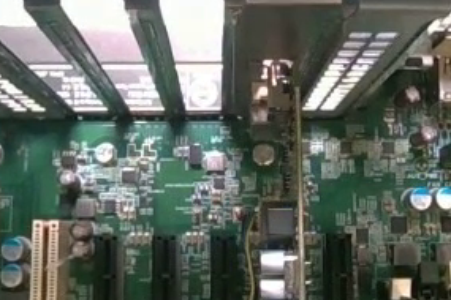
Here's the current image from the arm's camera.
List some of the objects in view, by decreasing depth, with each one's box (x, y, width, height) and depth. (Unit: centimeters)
1. cylindrical capacitor: [402, 188, 32, 24]; 22.4 cm
2. cylindrical capacitor: [0, 237, 32, 25]; 22.1 cm

